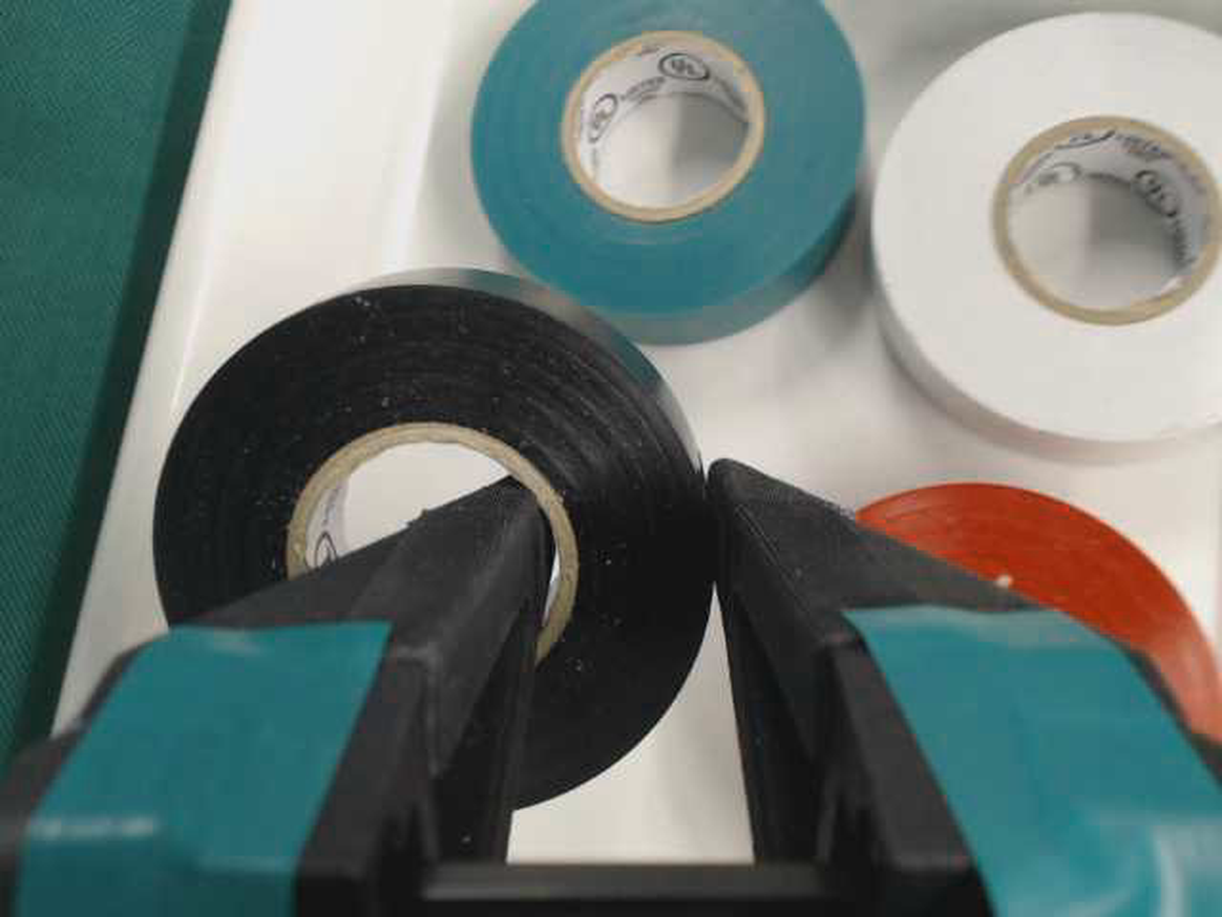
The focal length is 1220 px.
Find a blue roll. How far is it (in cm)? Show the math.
Location: (690, 272)
Edges: (476, 171), (856, 171)
Size in the image = 856 - 476 = 380 px
Physical size ~ 6.6 cm
Distance = focal length * physical size / size in the image = 1220 * 6.6 / 380 = 21.2 cm
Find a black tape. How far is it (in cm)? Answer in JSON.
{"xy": [422, 348], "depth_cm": 13.7}
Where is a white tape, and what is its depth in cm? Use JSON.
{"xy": [1075, 96], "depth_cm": 20.1}
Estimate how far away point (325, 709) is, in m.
0.083
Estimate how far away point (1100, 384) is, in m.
0.190
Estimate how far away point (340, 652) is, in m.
0.091
